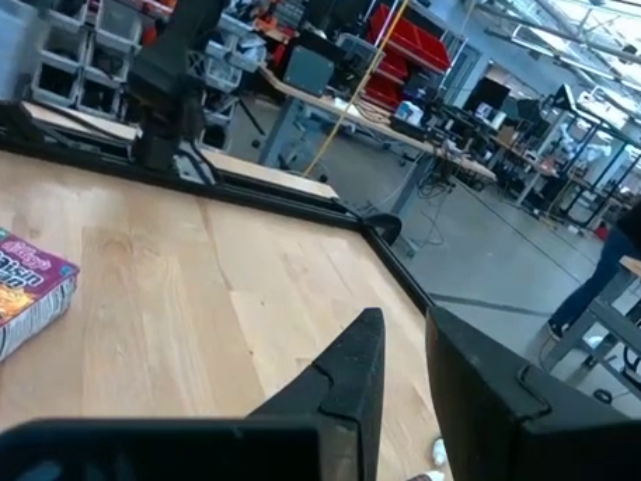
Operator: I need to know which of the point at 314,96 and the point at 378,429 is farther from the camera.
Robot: I'd go with the point at 314,96.
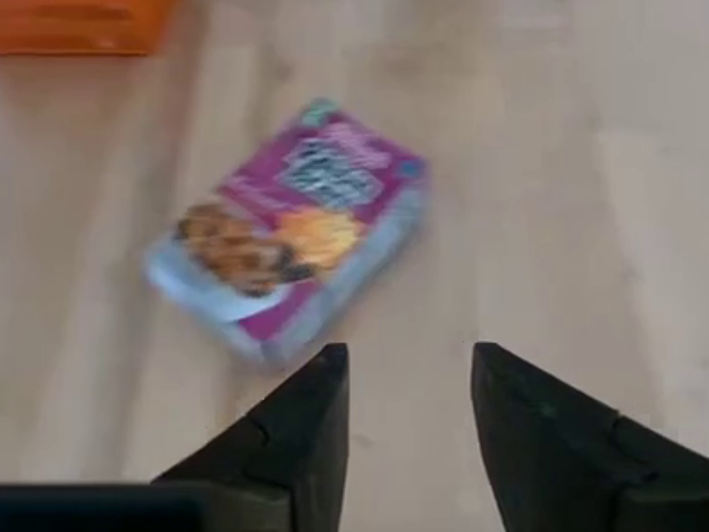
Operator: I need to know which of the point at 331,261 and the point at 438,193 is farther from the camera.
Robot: I'd go with the point at 438,193.
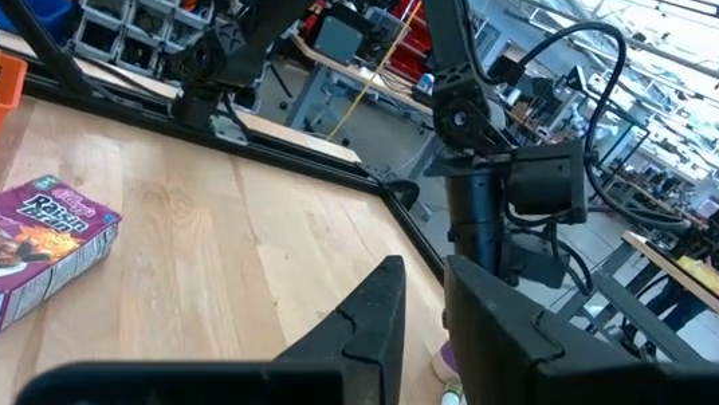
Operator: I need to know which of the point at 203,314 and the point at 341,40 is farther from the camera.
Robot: I'd go with the point at 341,40.
